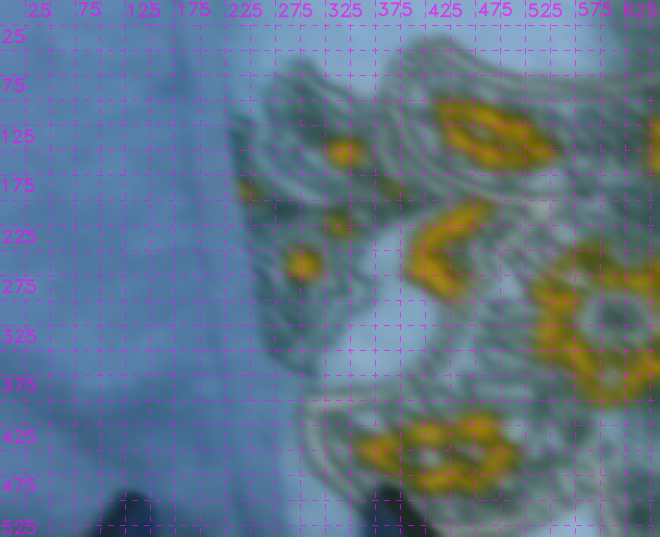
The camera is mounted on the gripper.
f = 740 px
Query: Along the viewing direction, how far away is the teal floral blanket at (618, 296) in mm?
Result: 157
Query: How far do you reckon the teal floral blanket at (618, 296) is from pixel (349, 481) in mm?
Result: 72
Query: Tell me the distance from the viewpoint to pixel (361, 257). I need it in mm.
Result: 165
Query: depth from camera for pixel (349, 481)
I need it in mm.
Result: 156
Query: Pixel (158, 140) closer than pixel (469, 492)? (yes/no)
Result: No.
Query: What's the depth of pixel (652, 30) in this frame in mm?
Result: 170
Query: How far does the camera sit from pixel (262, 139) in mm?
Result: 174
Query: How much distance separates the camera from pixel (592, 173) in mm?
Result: 163
